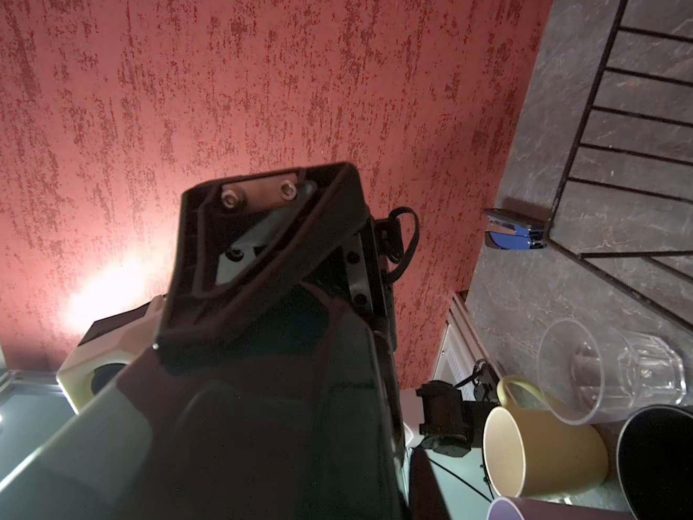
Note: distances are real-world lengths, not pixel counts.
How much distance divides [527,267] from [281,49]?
51.3cm

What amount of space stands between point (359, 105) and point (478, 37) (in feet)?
0.761

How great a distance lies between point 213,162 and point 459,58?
0.469 meters

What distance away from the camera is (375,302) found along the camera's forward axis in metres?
0.173

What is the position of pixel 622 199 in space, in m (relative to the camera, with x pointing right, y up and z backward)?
(0.296, 0.060, -0.347)

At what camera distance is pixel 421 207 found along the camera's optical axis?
27.95 inches

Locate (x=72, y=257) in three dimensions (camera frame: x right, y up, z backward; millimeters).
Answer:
(-513, 4, -744)

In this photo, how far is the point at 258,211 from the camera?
134mm

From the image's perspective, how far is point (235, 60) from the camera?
611 millimetres

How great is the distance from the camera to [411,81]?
2.037 feet

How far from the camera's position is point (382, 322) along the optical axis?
0.171 meters

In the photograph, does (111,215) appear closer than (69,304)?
Yes

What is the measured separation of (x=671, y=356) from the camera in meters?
0.273

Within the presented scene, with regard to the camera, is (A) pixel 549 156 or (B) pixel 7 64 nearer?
(A) pixel 549 156

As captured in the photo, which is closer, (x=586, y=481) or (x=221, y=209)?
(x=221, y=209)

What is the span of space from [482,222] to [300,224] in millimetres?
684

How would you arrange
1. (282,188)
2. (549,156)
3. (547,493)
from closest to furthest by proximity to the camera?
(282,188)
(547,493)
(549,156)

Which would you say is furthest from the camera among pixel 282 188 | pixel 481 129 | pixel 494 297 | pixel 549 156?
pixel 481 129

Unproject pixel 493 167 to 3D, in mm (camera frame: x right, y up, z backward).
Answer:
(295, 172, -679)

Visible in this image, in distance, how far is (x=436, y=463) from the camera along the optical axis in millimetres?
613

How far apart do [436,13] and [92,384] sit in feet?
2.143

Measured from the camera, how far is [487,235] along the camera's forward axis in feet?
1.917

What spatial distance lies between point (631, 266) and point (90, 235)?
0.860 metres
